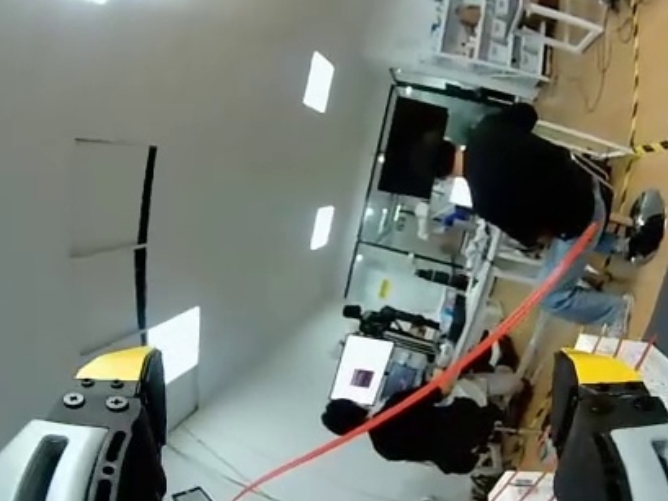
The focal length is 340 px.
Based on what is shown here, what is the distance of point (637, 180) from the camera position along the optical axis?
126.5 centimetres

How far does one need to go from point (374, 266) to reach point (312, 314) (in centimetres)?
131.0

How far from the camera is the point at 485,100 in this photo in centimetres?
482.7

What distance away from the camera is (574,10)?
2217 mm

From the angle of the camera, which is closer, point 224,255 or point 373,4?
point 224,255

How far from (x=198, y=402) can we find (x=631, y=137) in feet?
13.21

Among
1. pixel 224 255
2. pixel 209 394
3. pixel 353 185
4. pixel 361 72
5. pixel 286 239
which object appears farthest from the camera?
pixel 353 185

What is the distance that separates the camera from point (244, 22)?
201.9 centimetres

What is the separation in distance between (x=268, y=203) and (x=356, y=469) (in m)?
2.64

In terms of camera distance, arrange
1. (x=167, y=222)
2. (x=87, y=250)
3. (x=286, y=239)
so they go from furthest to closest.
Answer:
(x=286, y=239) → (x=167, y=222) → (x=87, y=250)

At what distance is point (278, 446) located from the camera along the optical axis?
277.2 centimetres

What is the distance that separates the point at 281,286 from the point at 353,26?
11.129 ft

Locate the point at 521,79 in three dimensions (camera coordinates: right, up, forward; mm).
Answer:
(2491, 2227, 3662)

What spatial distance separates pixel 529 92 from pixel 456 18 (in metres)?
1.42

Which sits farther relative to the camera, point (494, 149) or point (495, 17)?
point (495, 17)

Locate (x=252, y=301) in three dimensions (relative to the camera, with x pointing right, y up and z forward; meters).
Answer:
(-0.856, -0.541, 3.530)

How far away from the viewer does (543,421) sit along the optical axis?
68.52 inches

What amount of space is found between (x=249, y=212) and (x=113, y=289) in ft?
4.96

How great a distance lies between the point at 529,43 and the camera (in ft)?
10.57

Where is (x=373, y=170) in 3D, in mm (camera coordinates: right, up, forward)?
(643, 1316, 5550)

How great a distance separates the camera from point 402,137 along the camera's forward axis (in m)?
2.03

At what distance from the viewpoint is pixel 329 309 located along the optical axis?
233.96 inches

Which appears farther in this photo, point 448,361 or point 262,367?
point 262,367
